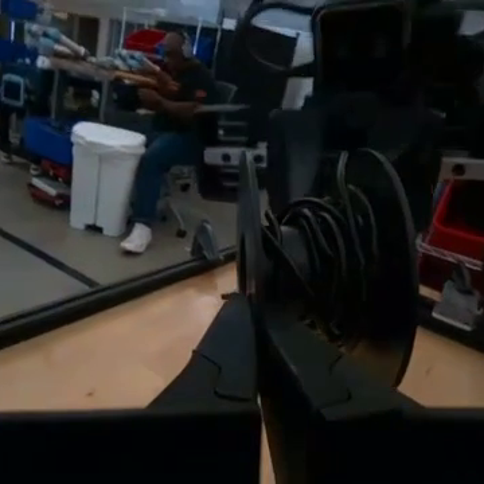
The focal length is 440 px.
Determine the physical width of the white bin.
Roughly 1.3 ft
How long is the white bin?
Roughly 2.2 ft
